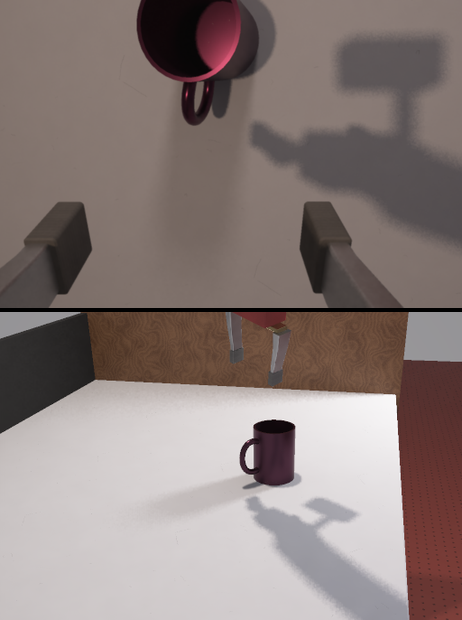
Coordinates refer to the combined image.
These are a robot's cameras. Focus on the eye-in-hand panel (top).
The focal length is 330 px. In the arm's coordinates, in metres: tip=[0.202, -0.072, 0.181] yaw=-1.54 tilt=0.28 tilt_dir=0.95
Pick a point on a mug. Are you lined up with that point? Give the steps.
Mug: at (197, 45)
Where the gripper would land: (262, 131)
Error right in the picture ~ -0.063 m
Error up in the picture ~ 0.081 m
Picture right, in the arm's axes = (cos(yaw), sin(yaw)) = (cos(-1.54), sin(-1.54)) = (0.031, -1.000)
Picture up, in the arm's axes = (-sin(yaw), cos(yaw)) = (1.000, 0.031)
Move = error right * picture right + error up * picture up = -0.063 * (0.031, -1.000) + 0.081 * (1.000, 0.031) = (0.079, 0.066) m
New position = tip + move = (0.202, -0.072) + (0.079, 0.066) = (0.281, -0.006) m
Distance to move = sqrt(0.079**2 + 0.066**2) = 0.103 m
Lined up (within 0.02 m)? 0.103 >= 0.02, so no
